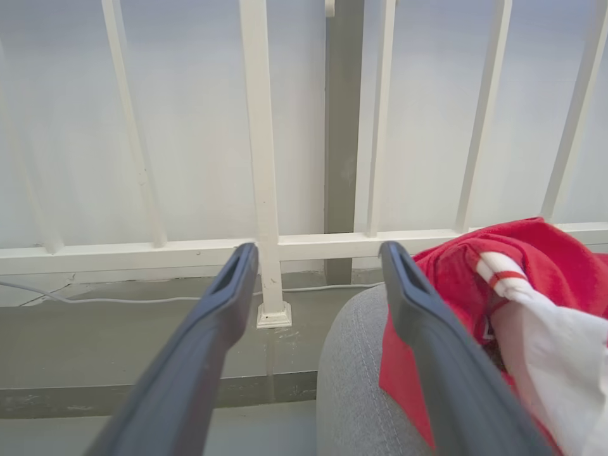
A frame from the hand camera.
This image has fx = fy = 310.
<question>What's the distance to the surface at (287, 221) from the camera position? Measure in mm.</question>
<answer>Maybe 868 millimeters.</answer>
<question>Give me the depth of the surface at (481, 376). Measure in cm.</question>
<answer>Around 6.2 centimeters.</answer>
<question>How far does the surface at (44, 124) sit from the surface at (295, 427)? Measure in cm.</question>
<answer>About 84.9 centimeters.</answer>
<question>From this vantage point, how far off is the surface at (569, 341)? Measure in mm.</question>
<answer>The depth is 118 millimeters.</answer>
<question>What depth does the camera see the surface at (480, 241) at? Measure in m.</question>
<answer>Roughly 0.161 meters from the viewpoint.</answer>
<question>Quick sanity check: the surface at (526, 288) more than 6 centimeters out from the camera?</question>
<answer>Yes</answer>
